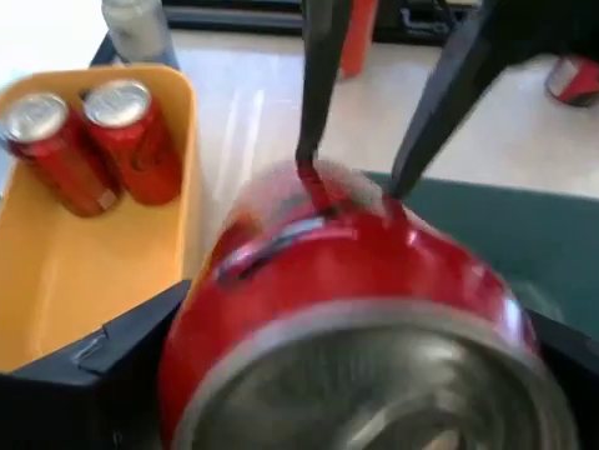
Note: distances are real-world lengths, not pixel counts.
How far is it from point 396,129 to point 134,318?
0.458 meters

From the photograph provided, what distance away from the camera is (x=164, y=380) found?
0.212 ft

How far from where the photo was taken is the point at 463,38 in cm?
13.9

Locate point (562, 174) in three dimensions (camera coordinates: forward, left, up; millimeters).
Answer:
(465, -292, 56)

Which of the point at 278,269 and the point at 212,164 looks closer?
the point at 278,269

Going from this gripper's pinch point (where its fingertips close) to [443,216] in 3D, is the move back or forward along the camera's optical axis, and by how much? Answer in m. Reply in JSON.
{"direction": "forward", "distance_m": 0.228}

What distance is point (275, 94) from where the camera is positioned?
1.693 feet

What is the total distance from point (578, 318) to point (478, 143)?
21.9 centimetres

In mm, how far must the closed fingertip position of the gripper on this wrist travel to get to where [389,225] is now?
49

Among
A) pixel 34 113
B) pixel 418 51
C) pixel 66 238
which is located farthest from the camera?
pixel 418 51

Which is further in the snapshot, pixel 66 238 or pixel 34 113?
pixel 66 238

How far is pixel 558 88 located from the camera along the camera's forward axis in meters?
0.496

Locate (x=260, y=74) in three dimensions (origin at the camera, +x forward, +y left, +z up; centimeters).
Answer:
(53.3, 5.3, 19.9)

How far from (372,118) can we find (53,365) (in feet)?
1.581

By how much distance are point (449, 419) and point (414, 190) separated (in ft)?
0.911

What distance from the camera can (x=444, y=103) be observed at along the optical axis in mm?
125

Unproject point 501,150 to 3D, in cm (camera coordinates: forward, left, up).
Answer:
(47.8, -23.2, 8.6)

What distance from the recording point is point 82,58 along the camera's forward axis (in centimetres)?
54.8

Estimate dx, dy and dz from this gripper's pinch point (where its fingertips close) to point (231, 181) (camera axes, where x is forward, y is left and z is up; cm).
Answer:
(34.2, 8.1, 6.9)

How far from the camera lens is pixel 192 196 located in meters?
0.340

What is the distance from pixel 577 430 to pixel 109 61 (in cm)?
62.1

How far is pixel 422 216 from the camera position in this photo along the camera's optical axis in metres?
0.340

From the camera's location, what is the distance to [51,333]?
0.359 meters

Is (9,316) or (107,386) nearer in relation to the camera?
(107,386)

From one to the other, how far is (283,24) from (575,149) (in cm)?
39.9

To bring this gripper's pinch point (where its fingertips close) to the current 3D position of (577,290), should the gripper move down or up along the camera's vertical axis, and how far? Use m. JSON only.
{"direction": "down", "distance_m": 0.036}

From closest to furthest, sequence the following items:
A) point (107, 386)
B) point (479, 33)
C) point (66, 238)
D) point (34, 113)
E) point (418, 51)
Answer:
point (107, 386) → point (479, 33) → point (34, 113) → point (66, 238) → point (418, 51)
